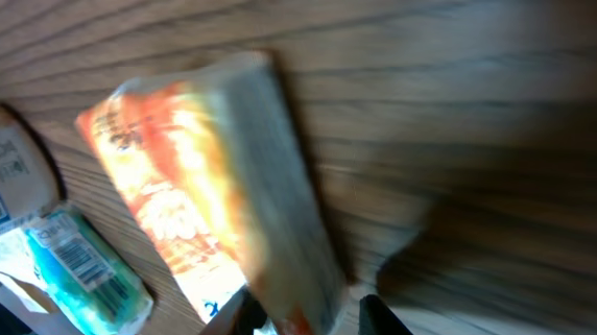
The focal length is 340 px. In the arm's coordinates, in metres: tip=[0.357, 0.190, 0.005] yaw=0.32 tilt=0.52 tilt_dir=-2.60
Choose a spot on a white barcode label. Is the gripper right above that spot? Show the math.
White barcode label: pixel (80, 259)
Spot straight below the gripper: (314, 310)
Offset right in the image ≈ -0.143 m
Offset up in the image ≈ -0.045 m (as if seen from straight overhead; perspective puts the point's pixel above the landing spot)
Image right, in the arm's axes = (cos(yaw), sin(yaw)) = (cos(0.32), sin(0.32)) = (0.949, 0.315)
Image up, in the arm's axes = (-sin(yaw), cos(yaw)) = (-0.315, 0.949)
Move = offset right × image right + offset up × image up = -0.143 × (0.949, 0.315) + (-0.045) × (-0.315, 0.949) = (-0.122, -0.088) m
Goal = tip + move = (0.357, 0.190) + (-0.122, -0.088) = (0.235, 0.102) m
Distance to move = √((-0.122)² + (-0.088)²) = 0.150 m
Lined up (within 0.02 m)? 0.150 ≥ 0.02, so no
